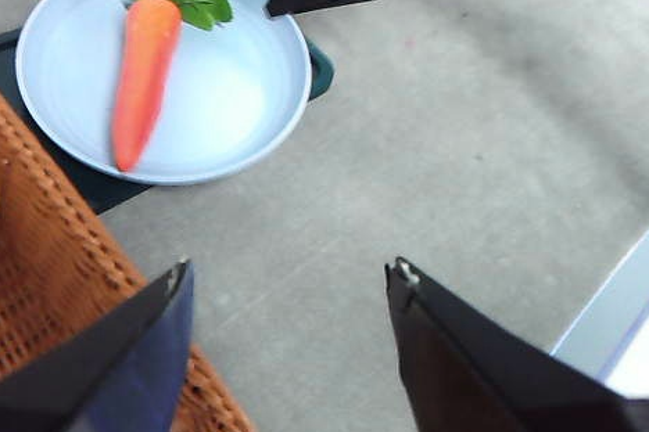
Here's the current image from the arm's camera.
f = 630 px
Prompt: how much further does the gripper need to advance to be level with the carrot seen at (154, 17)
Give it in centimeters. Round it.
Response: 37

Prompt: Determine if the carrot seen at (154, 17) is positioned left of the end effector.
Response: Yes

